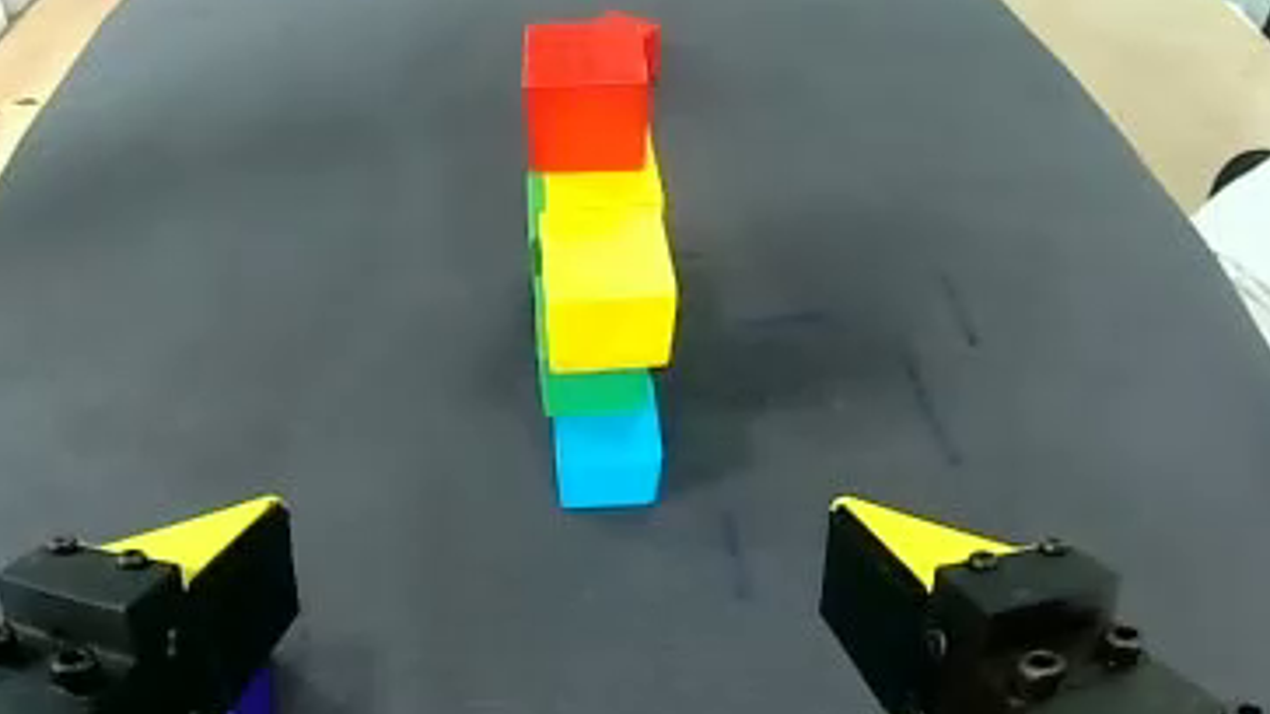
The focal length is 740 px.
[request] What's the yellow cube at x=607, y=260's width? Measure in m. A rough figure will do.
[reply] About 0.03 metres, judging by the image.
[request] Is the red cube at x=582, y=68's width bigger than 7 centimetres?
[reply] no
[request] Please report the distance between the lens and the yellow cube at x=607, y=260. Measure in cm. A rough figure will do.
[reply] Estimated at 18 centimetres.
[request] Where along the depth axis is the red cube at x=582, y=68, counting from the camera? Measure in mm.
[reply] Maybe 180 millimetres.
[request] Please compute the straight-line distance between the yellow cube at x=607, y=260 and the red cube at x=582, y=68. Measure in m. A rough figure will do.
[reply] roughly 0.05 metres
